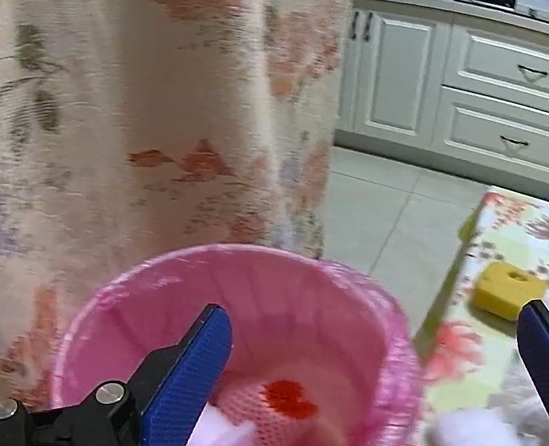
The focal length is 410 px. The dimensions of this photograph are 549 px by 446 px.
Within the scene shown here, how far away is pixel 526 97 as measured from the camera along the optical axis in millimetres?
1380

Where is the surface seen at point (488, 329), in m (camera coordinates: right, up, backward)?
(0.196, -0.103, -0.339)

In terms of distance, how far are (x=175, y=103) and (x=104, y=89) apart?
0.065 meters

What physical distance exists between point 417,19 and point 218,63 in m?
1.483

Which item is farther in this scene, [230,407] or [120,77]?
[230,407]

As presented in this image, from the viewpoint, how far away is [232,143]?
362mm

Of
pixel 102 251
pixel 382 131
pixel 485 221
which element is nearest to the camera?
pixel 102 251

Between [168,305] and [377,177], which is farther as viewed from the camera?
[377,177]

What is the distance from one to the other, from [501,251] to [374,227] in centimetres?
105.0

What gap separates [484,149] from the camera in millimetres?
1594

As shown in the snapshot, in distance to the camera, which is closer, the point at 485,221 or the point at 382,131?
the point at 485,221

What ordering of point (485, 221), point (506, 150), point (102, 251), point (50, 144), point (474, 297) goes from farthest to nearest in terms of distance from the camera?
1. point (506, 150)
2. point (485, 221)
3. point (474, 297)
4. point (102, 251)
5. point (50, 144)

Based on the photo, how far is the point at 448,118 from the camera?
1.614m

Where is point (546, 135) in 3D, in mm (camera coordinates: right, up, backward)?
(1112, 365, -1410)

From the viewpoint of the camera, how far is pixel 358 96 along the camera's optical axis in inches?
70.56

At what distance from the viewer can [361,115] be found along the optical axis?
6.012ft

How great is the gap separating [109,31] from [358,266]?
1159 mm

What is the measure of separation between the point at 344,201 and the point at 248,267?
1.314 m

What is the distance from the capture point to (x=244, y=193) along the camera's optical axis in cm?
40.0

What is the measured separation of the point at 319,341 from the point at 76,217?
0.227 m

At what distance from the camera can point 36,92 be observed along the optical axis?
22.5 centimetres

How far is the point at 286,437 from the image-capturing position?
13.97 inches

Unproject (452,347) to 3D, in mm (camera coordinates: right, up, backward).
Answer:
(152, -113, -329)
